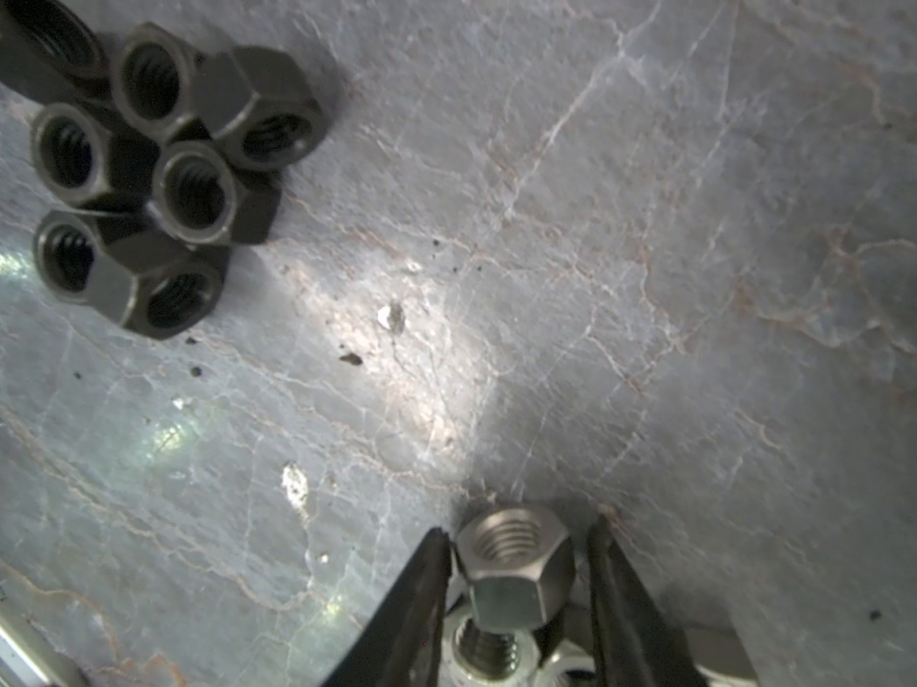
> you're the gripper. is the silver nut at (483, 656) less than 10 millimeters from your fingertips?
no
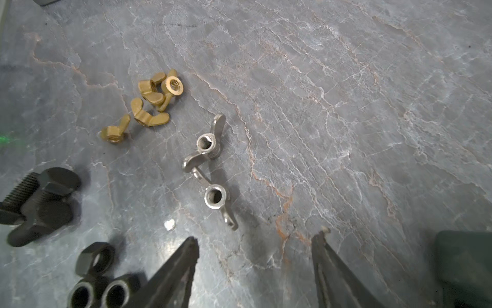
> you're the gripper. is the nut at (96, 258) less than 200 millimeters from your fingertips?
yes
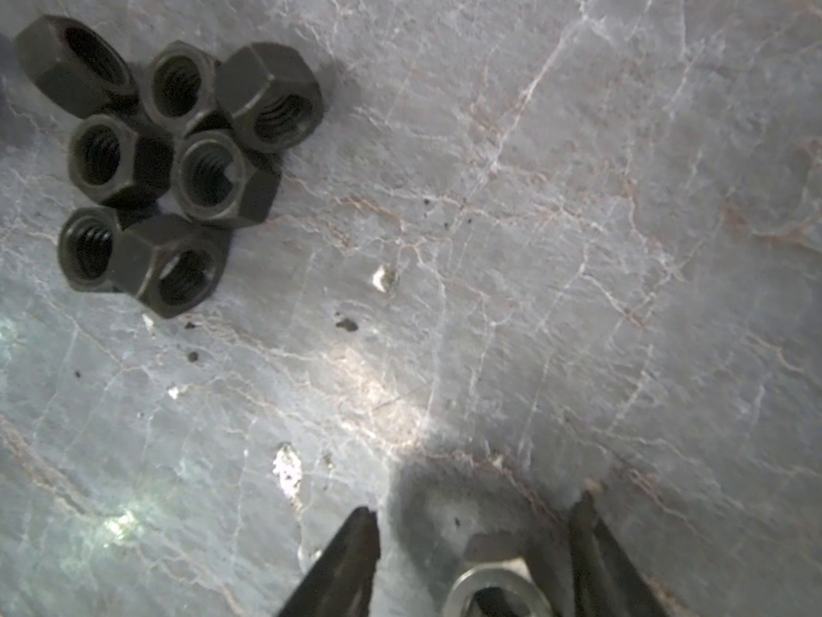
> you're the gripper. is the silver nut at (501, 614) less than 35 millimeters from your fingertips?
yes
